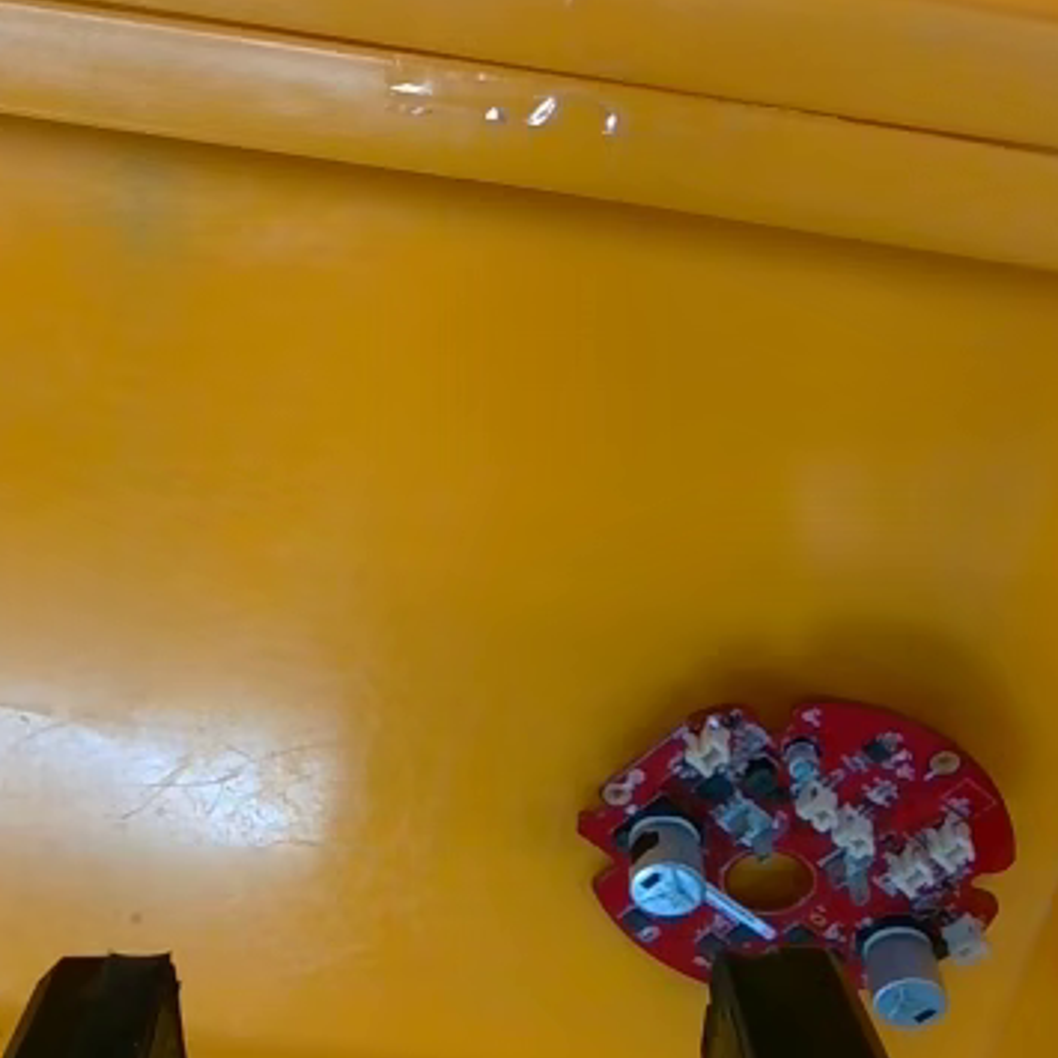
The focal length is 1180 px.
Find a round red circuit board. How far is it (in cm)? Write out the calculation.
Pixel: (794, 841)
Endpoints: (598, 801), (989, 893)
Apparent size = sqrt((989 - 598)**2 + (893 - 801)**2) = 402 px
Actual size ~ 9.1 cm
Depth = focal length * actual size / apparent size = 1180 * 9.1 / 402 = 26.7 cm
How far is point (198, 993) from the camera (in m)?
0.28
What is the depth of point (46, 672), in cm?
25.5
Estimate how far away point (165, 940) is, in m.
0.28
